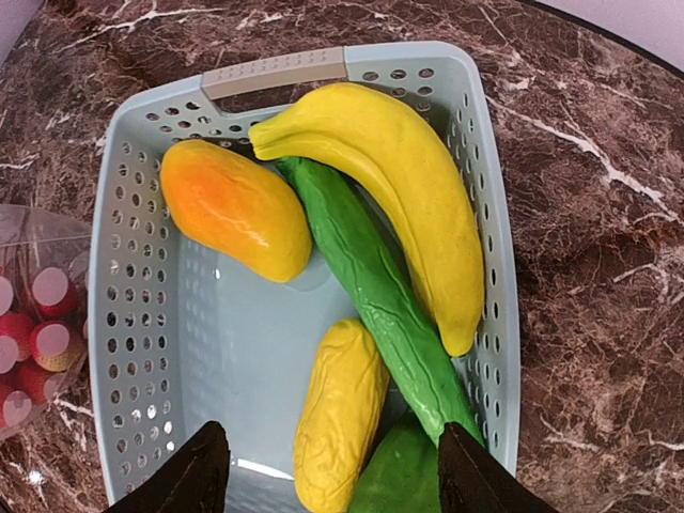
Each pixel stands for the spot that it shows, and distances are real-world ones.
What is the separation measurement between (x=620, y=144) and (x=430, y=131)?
0.187 metres

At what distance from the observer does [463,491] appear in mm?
72

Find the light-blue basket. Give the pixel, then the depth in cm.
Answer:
(139,161), 20.9 cm

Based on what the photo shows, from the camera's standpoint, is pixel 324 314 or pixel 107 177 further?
pixel 324 314

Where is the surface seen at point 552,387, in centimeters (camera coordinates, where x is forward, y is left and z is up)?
(20.0, -14.4, -8.5)

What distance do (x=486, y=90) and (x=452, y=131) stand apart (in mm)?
76

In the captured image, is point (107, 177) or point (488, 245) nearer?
point (488, 245)

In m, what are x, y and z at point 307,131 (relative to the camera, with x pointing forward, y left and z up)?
(0.192, 0.013, 0.068)

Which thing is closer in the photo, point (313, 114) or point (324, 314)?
point (313, 114)

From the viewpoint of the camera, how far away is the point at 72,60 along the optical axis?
0.327 meters

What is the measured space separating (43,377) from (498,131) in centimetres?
38.7

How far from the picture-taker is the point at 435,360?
0.165 metres

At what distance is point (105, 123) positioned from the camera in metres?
0.293

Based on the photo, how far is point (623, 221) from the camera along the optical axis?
0.678ft

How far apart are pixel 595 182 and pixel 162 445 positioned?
1.159 ft

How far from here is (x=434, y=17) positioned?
0.254 m

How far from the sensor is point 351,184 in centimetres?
23.5

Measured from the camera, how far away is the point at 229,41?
282 millimetres
